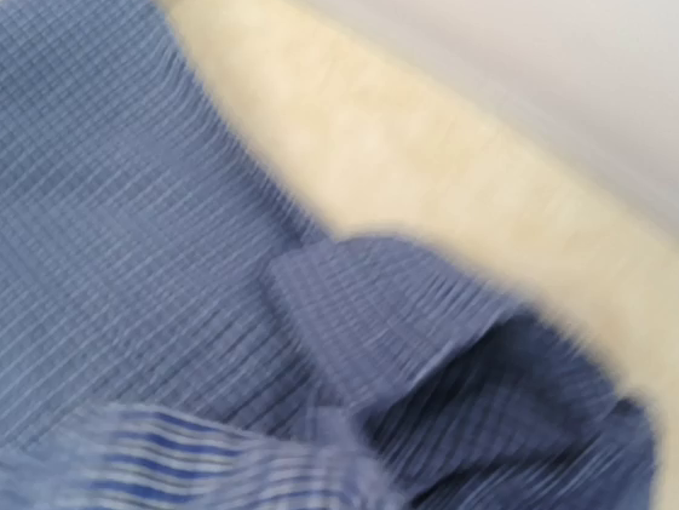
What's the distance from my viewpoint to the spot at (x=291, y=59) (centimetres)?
~42.5 cm
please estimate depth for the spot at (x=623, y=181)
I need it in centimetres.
~41.1 cm
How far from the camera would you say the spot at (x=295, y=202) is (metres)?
~0.346 m
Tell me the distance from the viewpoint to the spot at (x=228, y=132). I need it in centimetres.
~35.9 cm
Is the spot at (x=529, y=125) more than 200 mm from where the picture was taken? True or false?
true
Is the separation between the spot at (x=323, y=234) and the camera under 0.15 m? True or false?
false
